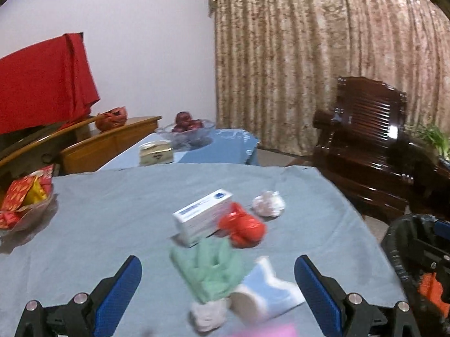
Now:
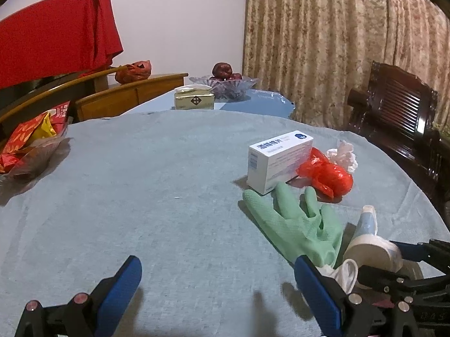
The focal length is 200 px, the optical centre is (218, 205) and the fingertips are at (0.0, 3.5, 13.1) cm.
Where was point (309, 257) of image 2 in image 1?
[204, 295]
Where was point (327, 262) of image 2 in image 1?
[214, 300]
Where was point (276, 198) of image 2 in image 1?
[197, 250]
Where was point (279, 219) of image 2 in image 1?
[189, 268]
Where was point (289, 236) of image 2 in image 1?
[194, 281]
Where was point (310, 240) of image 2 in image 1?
[206, 283]
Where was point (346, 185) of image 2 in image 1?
[257, 232]
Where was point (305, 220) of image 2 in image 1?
[209, 268]
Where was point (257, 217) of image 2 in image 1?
[179, 266]
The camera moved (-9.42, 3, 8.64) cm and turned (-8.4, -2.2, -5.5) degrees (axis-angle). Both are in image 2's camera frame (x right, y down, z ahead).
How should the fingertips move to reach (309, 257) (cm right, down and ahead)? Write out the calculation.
Same point in image 1: (204, 295)
Lens distortion: too large to triangulate
Depth by eye ≈ 15.3 cm
Right of the camera ≈ 7.8 cm
Down from the camera ≈ 4.5 cm
From the fingertips = (right, down, depth) - fingertips = (7.8, 4.5, 15.3) - (0.0, 3.5, 13.1) = (7.8, 1.0, 2.2) cm
Is that point where the fingertips would close? no
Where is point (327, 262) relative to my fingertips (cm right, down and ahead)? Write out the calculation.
Same point in image 1: (214, 300)
Lens distortion: too large to triangulate
Depth by eye ≈ 14.0 cm
Right of the camera ≈ 8.9 cm
Down from the camera ≈ 4.7 cm
From the fingertips = (right, down, depth) - fingertips = (8.9, 4.7, 14.0) - (0.0, 3.5, 13.1) = (8.9, 1.2, 0.9) cm
Is that point where the fingertips would close? no
